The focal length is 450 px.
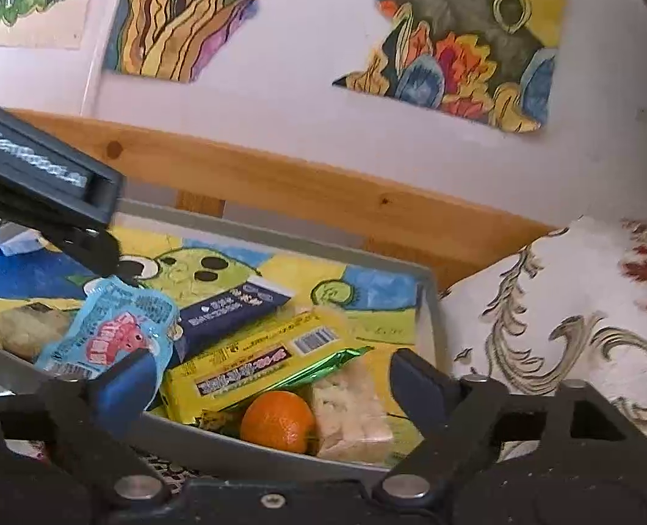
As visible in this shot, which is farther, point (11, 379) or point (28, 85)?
point (28, 85)

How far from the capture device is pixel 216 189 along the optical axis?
0.434m

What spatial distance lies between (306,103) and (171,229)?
0.197 meters

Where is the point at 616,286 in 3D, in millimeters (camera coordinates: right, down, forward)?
(182, 16, 241)

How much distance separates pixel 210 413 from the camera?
0.206m

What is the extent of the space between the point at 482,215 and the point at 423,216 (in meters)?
0.057

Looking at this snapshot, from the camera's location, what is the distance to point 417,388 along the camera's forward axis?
4.70 inches

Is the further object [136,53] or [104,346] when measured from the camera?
[136,53]

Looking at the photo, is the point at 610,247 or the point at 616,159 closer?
the point at 610,247

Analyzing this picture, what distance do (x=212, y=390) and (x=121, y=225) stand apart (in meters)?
0.268

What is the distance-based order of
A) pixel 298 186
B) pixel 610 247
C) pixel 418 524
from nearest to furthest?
pixel 418 524, pixel 610 247, pixel 298 186

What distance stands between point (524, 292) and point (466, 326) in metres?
0.048

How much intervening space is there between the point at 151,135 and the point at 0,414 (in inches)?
16.26

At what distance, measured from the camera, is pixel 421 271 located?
1.300 feet

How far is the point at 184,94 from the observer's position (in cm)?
48.5

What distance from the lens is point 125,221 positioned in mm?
426

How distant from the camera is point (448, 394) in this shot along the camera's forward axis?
4.14 inches

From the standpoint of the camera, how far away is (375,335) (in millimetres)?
340

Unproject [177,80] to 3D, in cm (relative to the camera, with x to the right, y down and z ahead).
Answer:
(-16.7, -21.2, 48.2)

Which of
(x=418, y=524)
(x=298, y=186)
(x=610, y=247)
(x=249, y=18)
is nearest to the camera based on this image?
(x=418, y=524)

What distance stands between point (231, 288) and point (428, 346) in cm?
15.4

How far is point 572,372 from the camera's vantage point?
213 millimetres

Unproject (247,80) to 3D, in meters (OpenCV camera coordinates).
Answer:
(-0.082, -0.203, 0.476)
